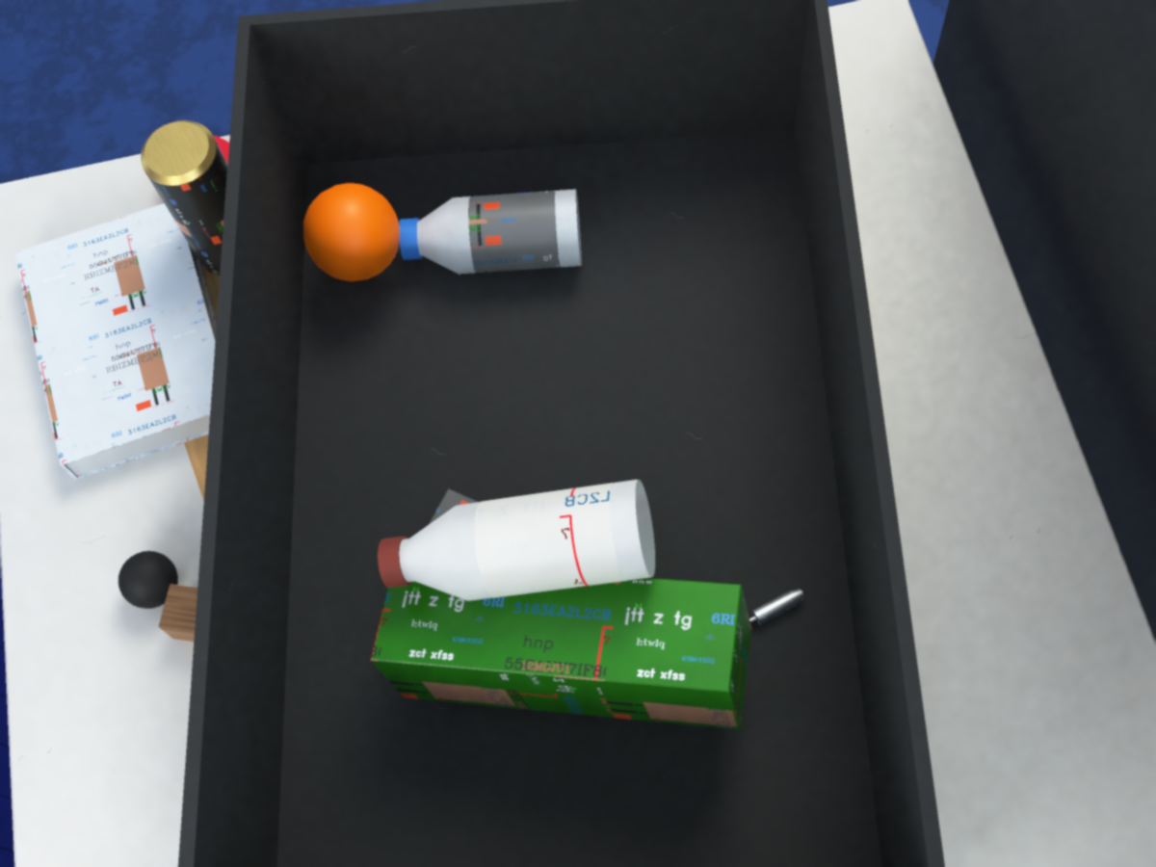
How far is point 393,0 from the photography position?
2.355 meters

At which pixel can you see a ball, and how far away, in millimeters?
[146,579], 961 millimeters

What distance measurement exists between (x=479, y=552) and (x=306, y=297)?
339 millimetres

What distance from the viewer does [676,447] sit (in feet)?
3.319

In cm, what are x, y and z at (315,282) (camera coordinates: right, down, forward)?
(-20.0, -11.5, 108.5)

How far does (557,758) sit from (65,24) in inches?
74.80

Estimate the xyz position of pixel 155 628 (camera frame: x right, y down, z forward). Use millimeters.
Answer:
(-292, 135, 987)

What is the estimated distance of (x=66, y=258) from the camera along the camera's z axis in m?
1.078

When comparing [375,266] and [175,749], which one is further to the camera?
[375,266]

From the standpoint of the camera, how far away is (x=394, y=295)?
3.530ft

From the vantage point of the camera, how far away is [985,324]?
1037mm

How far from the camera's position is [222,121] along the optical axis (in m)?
2.280

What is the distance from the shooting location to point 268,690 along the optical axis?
3.017 feet

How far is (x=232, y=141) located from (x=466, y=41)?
18.1 centimetres

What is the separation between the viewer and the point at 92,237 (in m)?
1.084

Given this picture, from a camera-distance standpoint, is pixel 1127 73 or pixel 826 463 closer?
pixel 1127 73

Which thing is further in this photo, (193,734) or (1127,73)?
(1127,73)

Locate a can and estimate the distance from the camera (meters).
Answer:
[190, 184], 0.978 meters

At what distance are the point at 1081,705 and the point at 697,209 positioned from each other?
45.0cm
